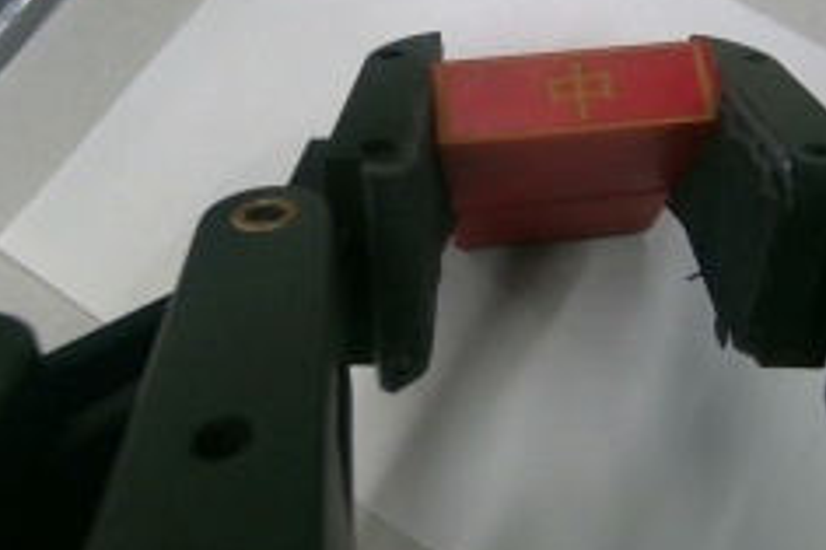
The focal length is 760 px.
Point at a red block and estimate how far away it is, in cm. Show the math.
Position in the image: (575, 127)
Edge pixels: (443, 156), (712, 133)
Size in pixels = √((712 − 443)² + (156 − 133)²) = 270 px
Actual size ≈ 3.0 cm
Depth = focal length × actual size / size in pixels = 760 × 3.0 / 270 = 8.4 cm
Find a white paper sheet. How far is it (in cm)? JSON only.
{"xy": [596, 460], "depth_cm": 11.5}
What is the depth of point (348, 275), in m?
0.08
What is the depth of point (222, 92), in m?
0.13
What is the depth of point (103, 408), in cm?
6.8
